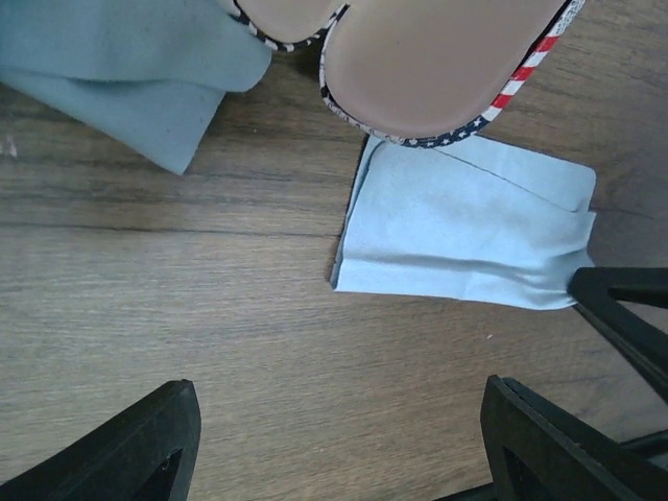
the spot at pixel (442, 51) depth (from camera) (inches): 4.6
lens-to-spot at pixel (115, 135) distance (inches): 4.5
the spot at pixel (57, 354) range from camera (inches): 5.4
the spot at pixel (193, 356) camera distance (inches): 6.2
the spot at pixel (16, 297) z distance from camera (inches): 4.9
depth reading for the spot at pixel (259, 266) (inches): 6.0
distance from camera to the spot at pixel (193, 46) (inches): 4.6
